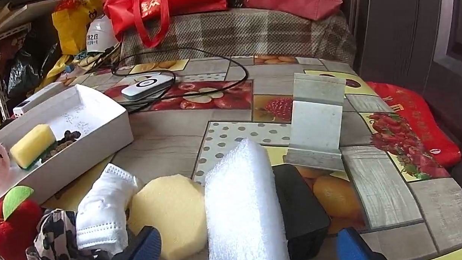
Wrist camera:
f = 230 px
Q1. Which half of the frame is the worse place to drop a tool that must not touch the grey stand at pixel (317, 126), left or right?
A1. Right.

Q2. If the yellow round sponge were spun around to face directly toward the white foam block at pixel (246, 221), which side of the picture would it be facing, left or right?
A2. Right.

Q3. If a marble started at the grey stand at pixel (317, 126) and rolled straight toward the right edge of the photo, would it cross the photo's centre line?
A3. No.

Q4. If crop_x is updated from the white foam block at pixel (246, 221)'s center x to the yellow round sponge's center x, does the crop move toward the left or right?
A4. Left.

